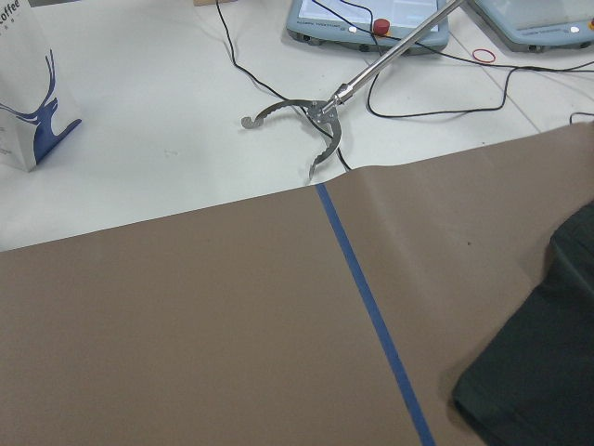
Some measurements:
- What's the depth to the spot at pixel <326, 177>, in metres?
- Around 0.619 metres.
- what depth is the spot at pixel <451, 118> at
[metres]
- Around 0.702 metres.
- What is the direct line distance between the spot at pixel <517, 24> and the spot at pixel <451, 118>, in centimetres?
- Around 28.4 centimetres.
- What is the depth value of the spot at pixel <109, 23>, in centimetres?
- Around 84.6 centimetres.
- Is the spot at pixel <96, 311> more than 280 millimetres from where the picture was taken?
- Yes.
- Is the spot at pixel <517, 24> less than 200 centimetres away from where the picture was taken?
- Yes.
